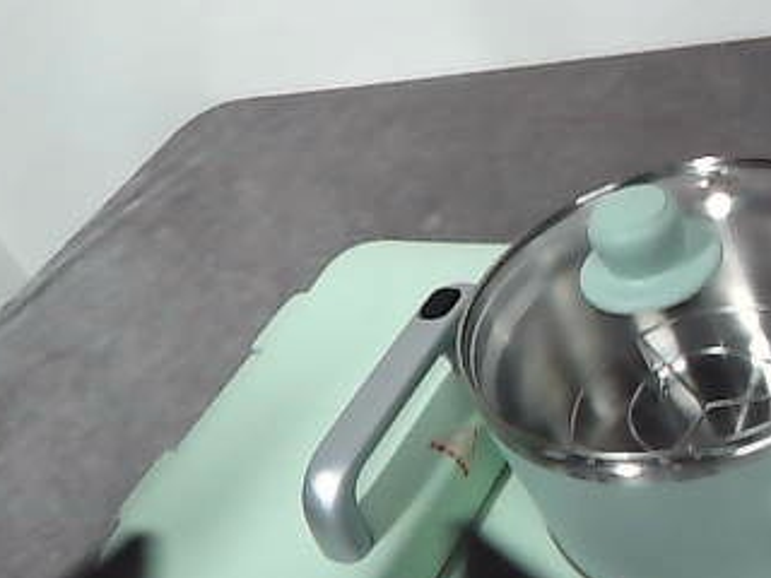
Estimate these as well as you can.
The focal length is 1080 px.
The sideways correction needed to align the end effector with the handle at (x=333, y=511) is 1.5 cm right.
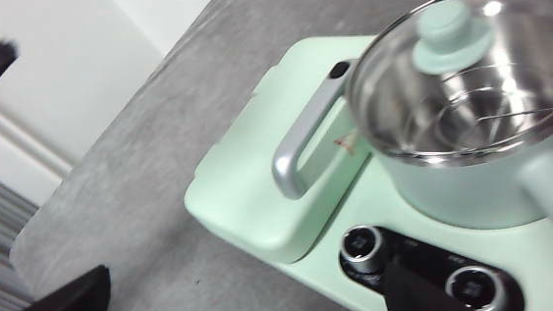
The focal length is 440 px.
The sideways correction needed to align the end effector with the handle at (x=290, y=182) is 3.6 cm right.
